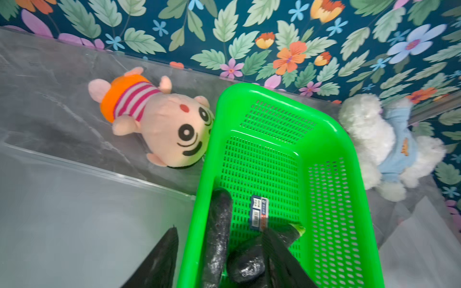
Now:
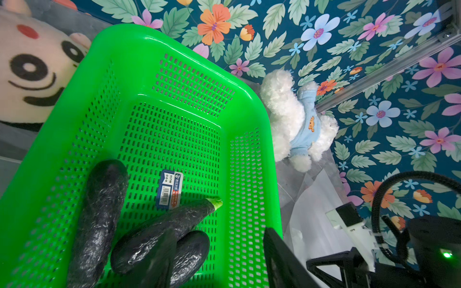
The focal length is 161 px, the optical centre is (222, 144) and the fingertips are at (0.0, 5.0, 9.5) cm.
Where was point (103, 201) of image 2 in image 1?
[222, 223]
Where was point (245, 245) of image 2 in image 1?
[335, 277]
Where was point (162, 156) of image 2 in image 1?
[251, 183]
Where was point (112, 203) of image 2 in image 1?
[227, 225]
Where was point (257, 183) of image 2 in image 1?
[346, 215]
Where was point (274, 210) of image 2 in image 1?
[370, 248]
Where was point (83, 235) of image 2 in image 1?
[212, 247]
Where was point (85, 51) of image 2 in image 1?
[207, 109]
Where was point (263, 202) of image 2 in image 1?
[356, 237]
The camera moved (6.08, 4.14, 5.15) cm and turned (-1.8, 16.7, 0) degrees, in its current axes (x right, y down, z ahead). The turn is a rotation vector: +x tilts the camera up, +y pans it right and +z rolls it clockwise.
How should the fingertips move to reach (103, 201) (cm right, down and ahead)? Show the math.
Match in image 1: (222, 223)
Lens distortion: small
Without the rotation = (222, 223) rotated by (1.8, -16.7, 0) degrees = (174, 220)
Shift in x = 174 - 103 = 71 px
Pixels from centre = 174 - 222 = -48 px
Depth = (focal length × move right - pixels from centre × move ahead) / shift = (161 × 6.08 - (-48) × 5.15) / 71 = (978.88 - (-247.2)) / 71 = 1226.08 / 71 = 17.3 cm
Right of the camera ≈ -12.8 cm
Down from the camera ≈ 5.7 cm
Offset = (right, down, depth) - fingertips = (-12.8, 5.7, 17.3) - (0.0, 5.0, 9.5) = (-12.8, 0.7, 7.8) cm
Between the fingers? no
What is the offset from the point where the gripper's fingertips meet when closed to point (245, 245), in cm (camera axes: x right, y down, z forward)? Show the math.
Match in image 1: (335, 277)
Lens distortion: small
Without the rotation = (335, 277) rotated by (1.8, -16.7, 0) degrees = (274, 252)
Shift in x = 274 - 245 = 29 px
Pixels from centre = 274 - 222 = 52 px
Depth = (focal length × move right - pixels from centre × move ahead) / shift = (161 × 6.08 - 52 × 5.15) / 29 = (978.88 - 267.8) / 29 = 711.08 / 29 = 24.5 cm
Right of the camera ≈ 3.4 cm
Down from the camera ≈ 14.4 cm
Offset = (right, down, depth) - fingertips = (3.4, 14.4, 24.5) - (0.0, 5.0, 9.5) = (3.4, 9.4, 15.0) cm
Between the fingers? no
